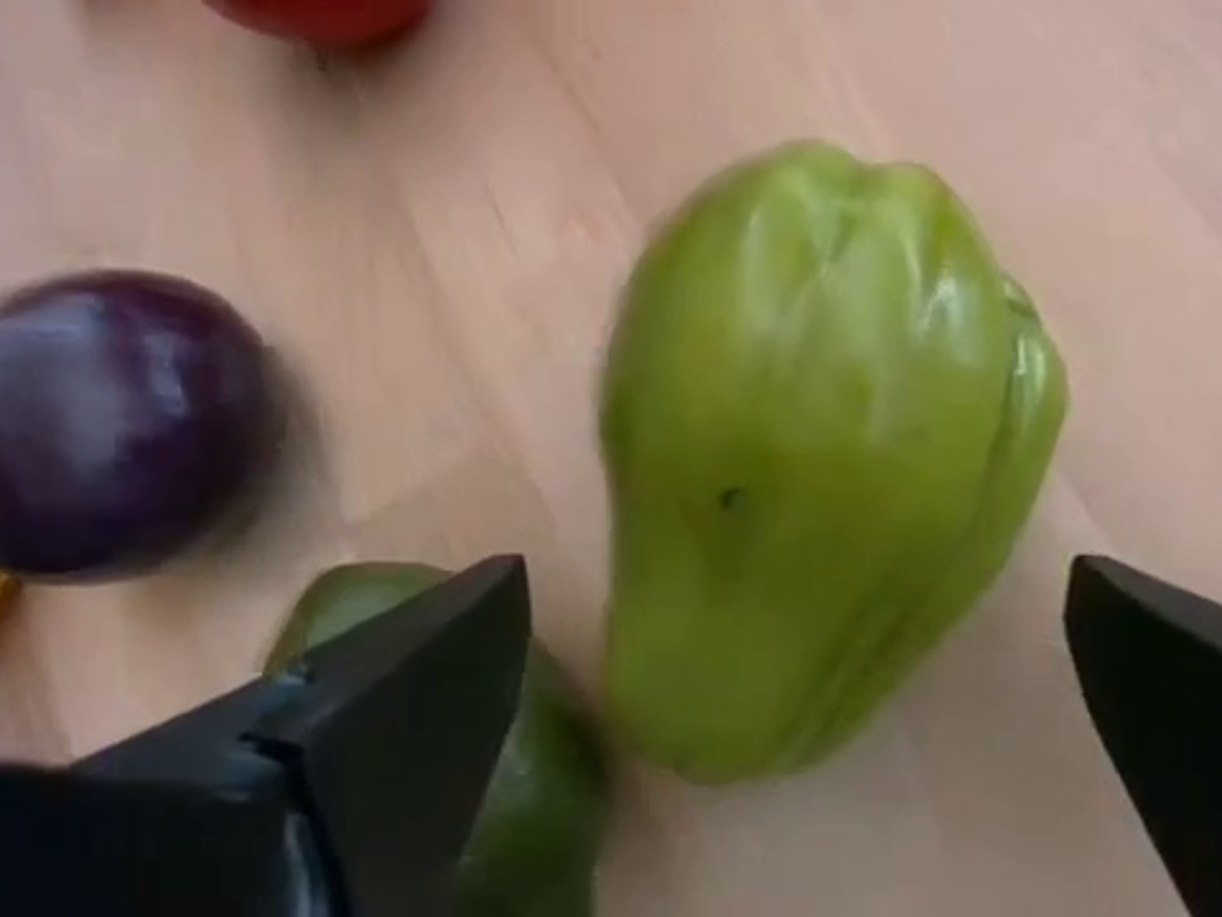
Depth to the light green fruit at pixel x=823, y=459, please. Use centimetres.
11.7 centimetres
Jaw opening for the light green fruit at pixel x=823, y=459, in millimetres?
68 millimetres
